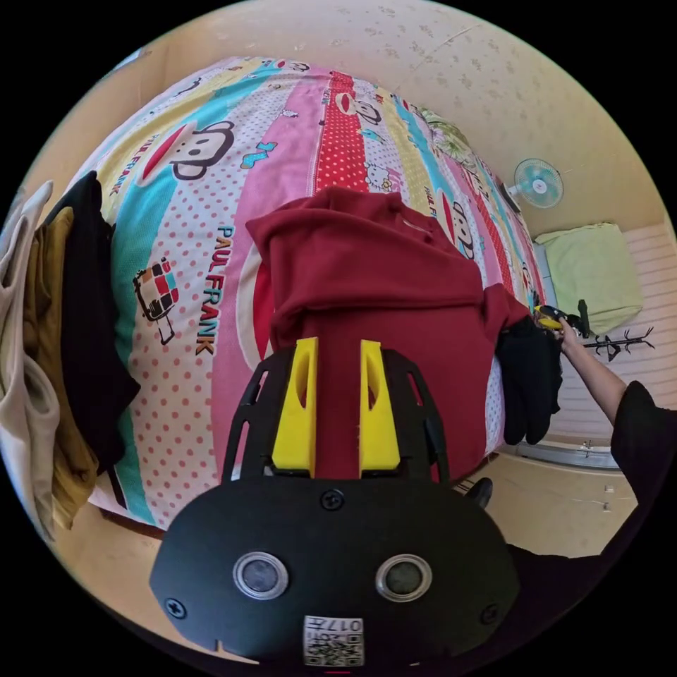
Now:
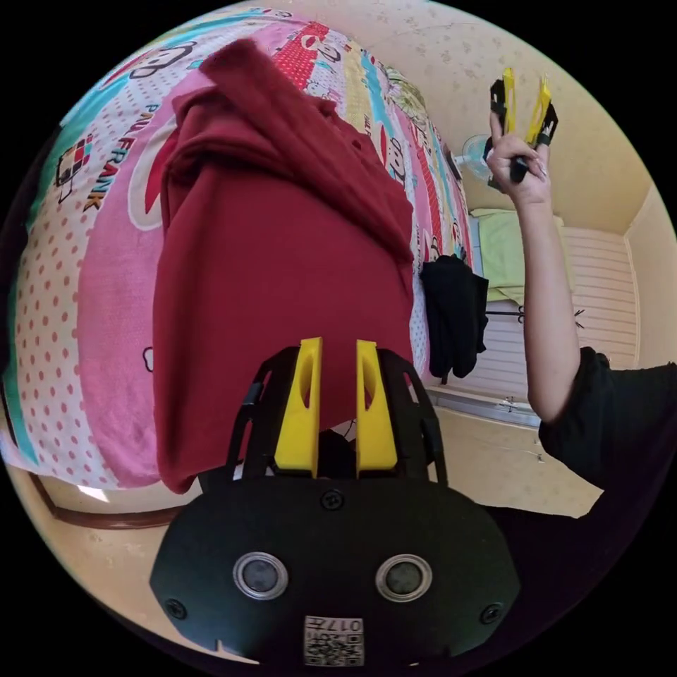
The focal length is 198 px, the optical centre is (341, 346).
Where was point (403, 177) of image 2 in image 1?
[471, 245]
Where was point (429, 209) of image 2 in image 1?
[499, 268]
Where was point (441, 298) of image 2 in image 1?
[516, 371]
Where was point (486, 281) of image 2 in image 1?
[559, 342]
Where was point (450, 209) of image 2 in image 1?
[517, 254]
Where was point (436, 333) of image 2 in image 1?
[511, 404]
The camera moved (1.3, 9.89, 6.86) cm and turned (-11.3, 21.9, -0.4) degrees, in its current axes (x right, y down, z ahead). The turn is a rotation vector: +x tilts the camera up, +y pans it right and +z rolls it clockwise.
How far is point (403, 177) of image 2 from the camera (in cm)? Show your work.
In image 1: (471, 245)
Lens distortion: too large to triangulate
Depth ~ 43.0 cm
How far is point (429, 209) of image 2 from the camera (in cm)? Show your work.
In image 1: (499, 268)
Lens distortion: too large to triangulate
Depth ~ 55.3 cm
